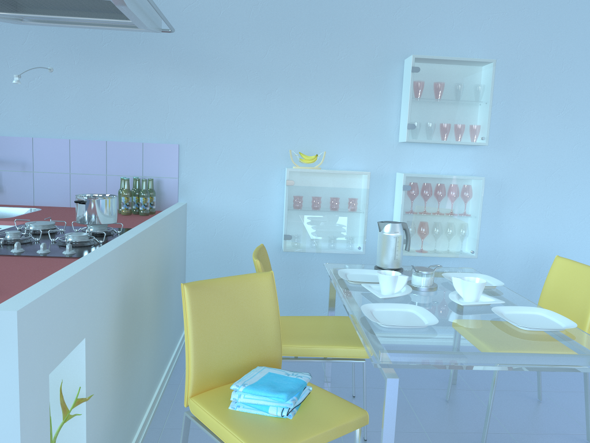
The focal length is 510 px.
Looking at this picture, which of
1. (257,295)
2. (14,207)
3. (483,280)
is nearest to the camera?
(257,295)

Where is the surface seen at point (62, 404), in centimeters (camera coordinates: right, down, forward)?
(-55, 44, 122)

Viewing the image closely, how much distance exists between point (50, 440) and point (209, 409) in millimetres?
410

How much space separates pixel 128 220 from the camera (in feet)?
7.96

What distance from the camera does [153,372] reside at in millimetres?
2134

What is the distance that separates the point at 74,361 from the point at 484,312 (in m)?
1.30

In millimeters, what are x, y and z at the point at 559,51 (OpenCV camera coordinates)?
(1485, -955, 2867)

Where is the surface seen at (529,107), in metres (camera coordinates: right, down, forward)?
(1.33, -0.65, 2.90)

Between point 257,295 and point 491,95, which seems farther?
point 491,95

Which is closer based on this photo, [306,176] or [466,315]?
[466,315]

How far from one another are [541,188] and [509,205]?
21cm

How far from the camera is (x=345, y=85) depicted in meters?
2.83

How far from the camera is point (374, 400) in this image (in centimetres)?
234

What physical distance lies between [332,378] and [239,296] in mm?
1102

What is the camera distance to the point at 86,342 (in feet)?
4.24

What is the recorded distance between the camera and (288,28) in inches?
109

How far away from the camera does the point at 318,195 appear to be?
2744mm

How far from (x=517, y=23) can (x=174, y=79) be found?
1.92 meters

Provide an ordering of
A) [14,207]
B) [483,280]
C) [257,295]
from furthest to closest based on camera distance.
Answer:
[14,207] → [483,280] → [257,295]

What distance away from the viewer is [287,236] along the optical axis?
2.76 metres

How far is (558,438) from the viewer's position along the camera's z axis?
209 cm

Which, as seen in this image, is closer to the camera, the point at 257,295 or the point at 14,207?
the point at 257,295

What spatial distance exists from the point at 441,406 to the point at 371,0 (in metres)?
2.10
